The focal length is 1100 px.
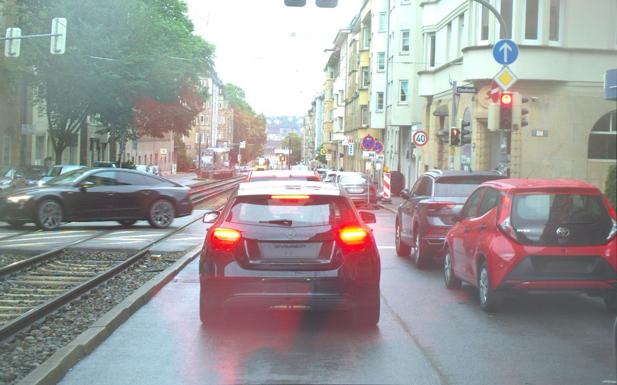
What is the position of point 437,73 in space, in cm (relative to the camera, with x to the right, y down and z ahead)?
(607, -527, 5095)

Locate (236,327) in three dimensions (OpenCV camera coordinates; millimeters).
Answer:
(-673, 1323, 10572)

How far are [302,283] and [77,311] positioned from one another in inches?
123

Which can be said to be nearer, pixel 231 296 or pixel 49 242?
pixel 231 296

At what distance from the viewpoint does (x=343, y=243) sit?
10.4 meters

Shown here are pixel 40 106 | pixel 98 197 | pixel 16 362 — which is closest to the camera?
pixel 16 362

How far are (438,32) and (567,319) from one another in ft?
133

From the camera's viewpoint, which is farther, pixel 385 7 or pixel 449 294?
pixel 385 7

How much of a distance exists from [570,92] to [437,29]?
588 inches

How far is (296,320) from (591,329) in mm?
2964

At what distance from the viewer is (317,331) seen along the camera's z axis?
34.0ft

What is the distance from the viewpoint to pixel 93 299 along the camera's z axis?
44.0 feet

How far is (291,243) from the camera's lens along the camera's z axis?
406 inches

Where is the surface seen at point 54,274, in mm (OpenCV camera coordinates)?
(-3840, 1298, 16810)

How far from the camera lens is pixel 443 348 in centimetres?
970

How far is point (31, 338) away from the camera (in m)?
10.2

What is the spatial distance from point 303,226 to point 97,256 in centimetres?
979

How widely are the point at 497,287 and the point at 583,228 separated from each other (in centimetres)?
110

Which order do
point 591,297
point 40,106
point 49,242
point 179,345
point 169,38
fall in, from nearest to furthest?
1. point 179,345
2. point 591,297
3. point 49,242
4. point 169,38
5. point 40,106

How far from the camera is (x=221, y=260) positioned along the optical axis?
1037 centimetres

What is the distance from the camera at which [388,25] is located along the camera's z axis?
7538 cm

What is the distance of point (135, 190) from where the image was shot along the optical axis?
25722 mm

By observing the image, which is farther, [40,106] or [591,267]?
[40,106]
